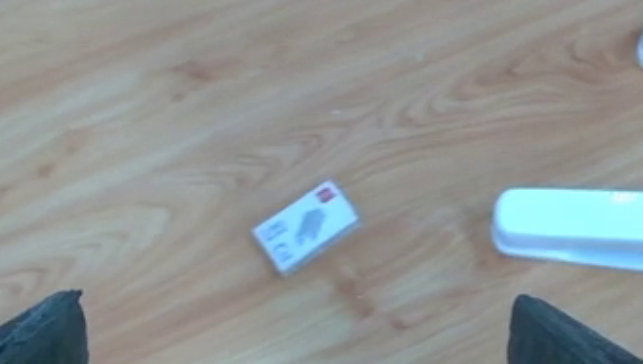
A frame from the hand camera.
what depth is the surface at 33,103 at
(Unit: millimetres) 536
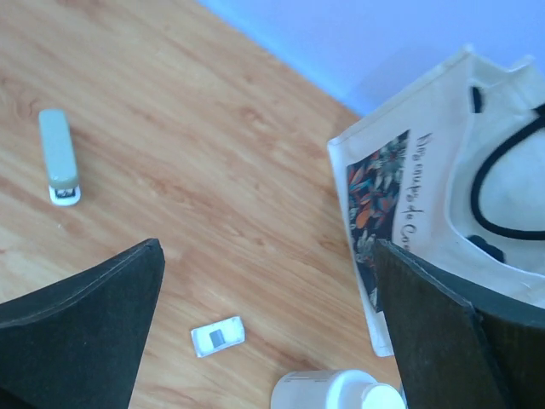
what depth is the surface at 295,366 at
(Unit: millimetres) 445
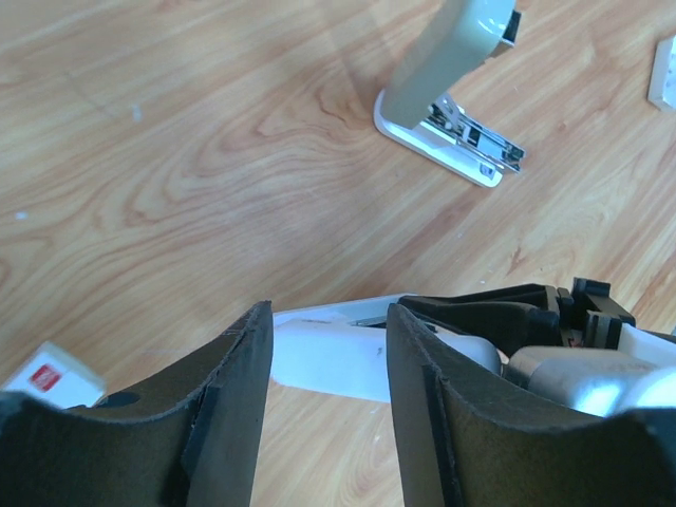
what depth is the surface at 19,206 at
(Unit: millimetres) 183
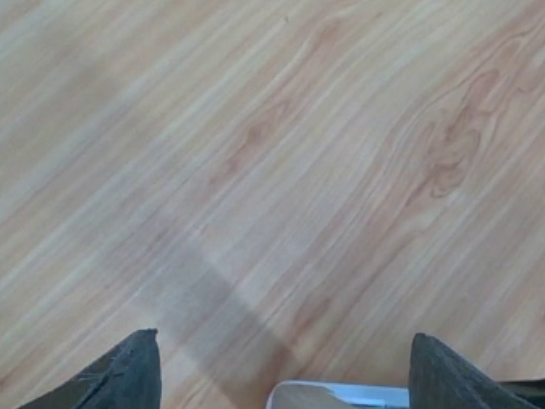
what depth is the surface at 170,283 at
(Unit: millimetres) 286
